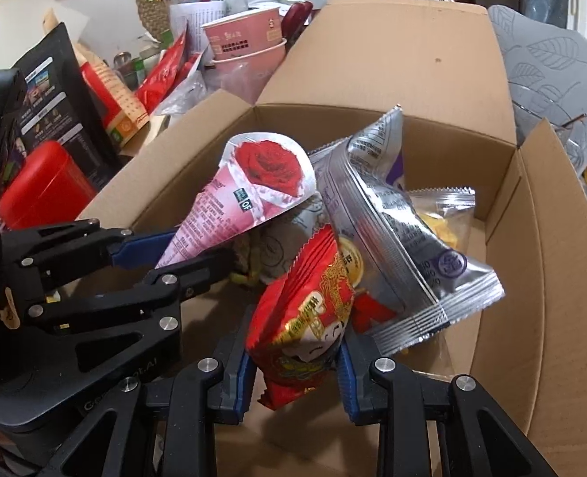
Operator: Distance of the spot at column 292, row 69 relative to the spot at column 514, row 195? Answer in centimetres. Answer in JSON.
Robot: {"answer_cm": 22.7}
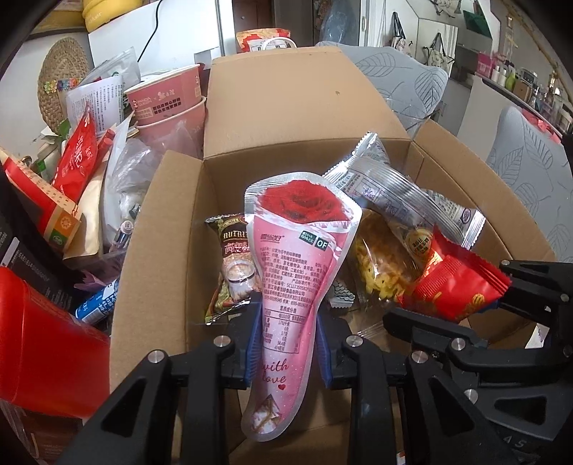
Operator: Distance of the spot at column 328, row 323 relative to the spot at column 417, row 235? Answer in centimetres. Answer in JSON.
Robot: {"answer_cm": 7.9}
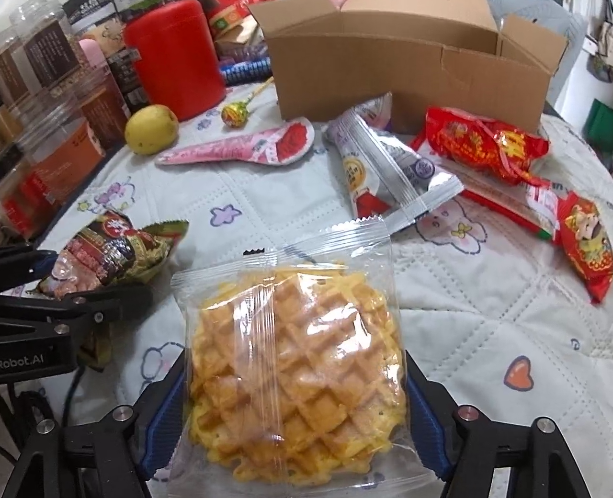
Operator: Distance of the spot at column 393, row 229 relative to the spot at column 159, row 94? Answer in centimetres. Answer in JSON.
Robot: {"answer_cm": 31.0}
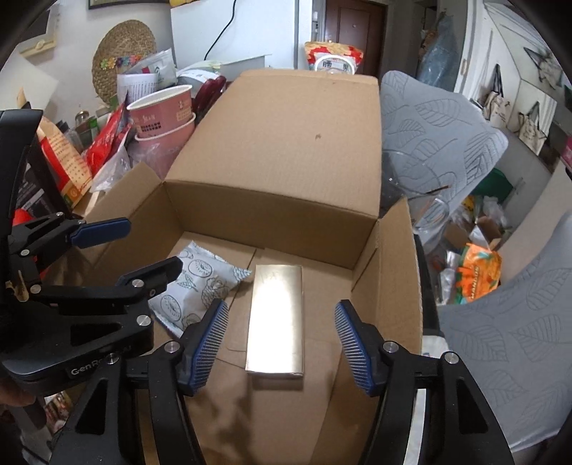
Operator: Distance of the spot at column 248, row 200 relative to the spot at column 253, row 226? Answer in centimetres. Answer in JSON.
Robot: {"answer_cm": 3.4}
